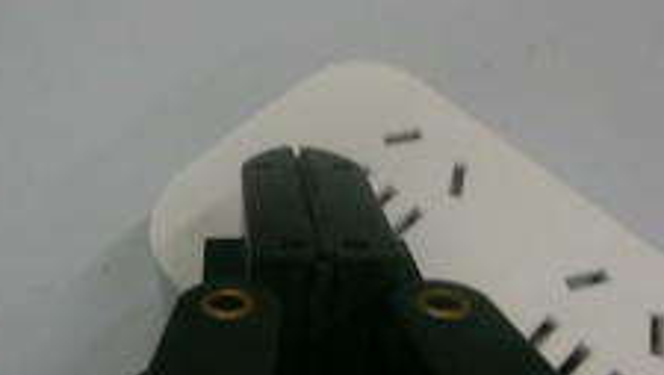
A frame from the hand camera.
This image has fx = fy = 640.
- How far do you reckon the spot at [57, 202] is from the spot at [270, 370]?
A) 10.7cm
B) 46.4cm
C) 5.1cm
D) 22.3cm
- A)
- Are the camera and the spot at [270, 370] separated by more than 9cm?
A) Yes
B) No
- B)
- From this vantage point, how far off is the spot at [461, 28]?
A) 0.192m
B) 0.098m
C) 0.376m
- A)
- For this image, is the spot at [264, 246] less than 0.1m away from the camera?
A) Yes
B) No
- A)
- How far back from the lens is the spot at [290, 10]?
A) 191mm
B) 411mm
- A)
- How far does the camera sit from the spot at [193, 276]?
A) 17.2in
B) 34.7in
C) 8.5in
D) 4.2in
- D)
